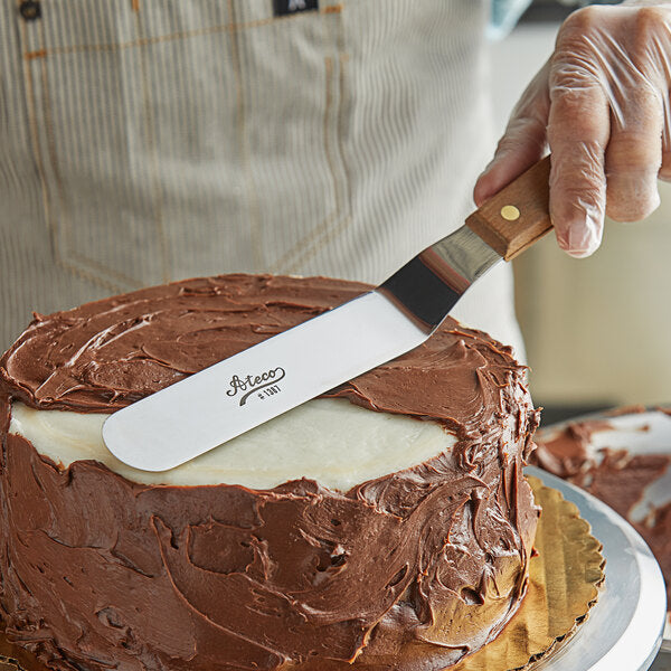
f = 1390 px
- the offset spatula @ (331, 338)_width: 3.1 cm.
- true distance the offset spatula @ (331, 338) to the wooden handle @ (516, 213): 11.4 cm.
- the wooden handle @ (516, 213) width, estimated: 3.0 cm.
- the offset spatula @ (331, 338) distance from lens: 62.2 cm.
